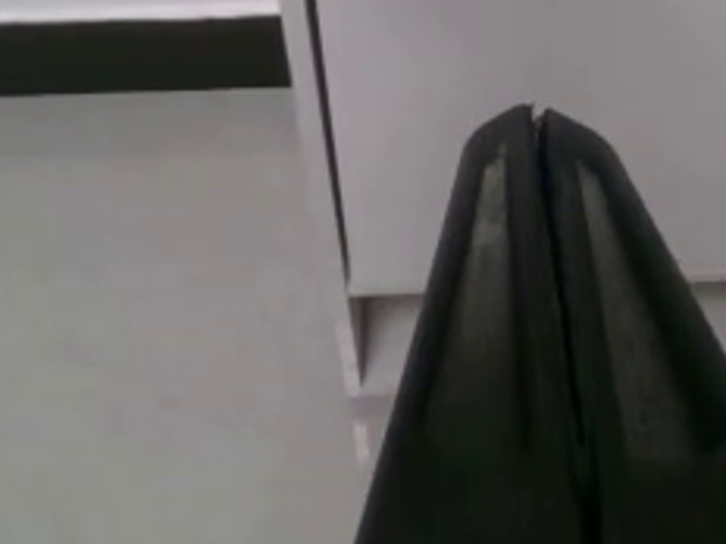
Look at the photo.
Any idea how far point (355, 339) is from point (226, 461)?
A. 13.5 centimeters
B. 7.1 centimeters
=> A. 13.5 centimeters
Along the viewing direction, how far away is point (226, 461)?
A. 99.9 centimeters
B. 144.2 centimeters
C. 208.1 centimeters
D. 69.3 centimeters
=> D. 69.3 centimeters
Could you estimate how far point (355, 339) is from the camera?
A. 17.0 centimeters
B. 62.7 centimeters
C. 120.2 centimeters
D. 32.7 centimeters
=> B. 62.7 centimeters
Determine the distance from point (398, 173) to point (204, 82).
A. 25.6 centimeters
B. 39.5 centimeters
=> B. 39.5 centimeters
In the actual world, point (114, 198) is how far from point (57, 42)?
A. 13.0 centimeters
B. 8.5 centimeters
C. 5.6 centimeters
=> A. 13.0 centimeters
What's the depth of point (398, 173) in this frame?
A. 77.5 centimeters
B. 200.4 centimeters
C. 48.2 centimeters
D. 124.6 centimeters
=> C. 48.2 centimeters
